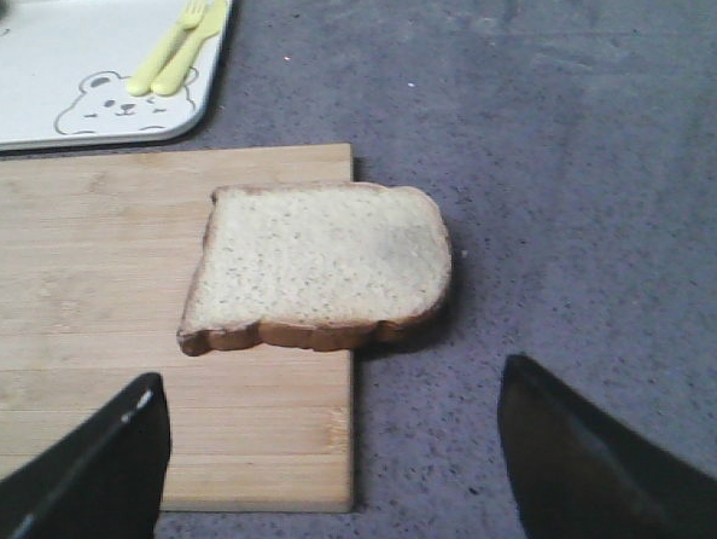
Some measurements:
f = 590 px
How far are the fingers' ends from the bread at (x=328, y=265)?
Roughly 19.8 cm.

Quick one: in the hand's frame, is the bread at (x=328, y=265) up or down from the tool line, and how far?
Down 4.8 cm.

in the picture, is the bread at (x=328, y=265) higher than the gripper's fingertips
Yes.

